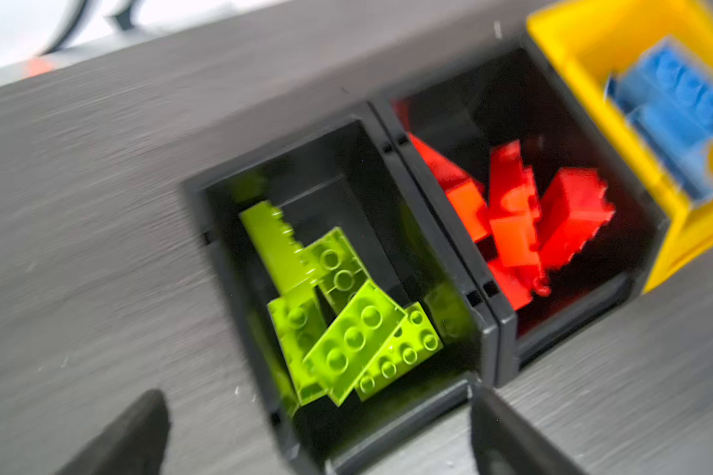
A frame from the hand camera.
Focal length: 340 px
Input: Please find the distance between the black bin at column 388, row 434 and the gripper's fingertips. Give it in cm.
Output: 11.7
